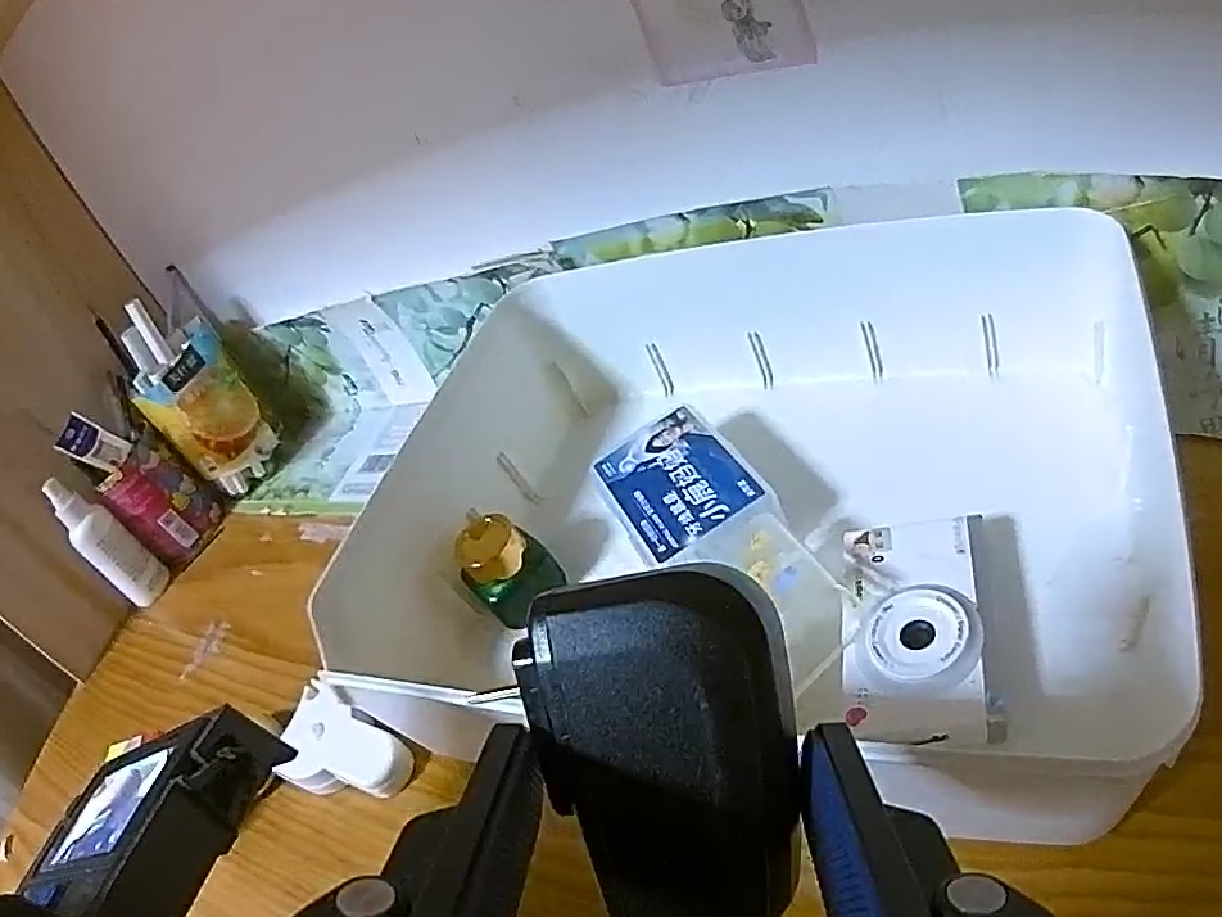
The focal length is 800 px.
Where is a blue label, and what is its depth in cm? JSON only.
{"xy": [671, 475], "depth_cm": 34.5}
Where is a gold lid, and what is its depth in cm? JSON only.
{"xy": [493, 545], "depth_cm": 34.9}
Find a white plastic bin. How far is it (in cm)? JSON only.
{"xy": [920, 366], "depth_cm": 36.9}
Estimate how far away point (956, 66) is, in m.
0.258
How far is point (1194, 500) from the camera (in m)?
0.276
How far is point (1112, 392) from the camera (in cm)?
30.9
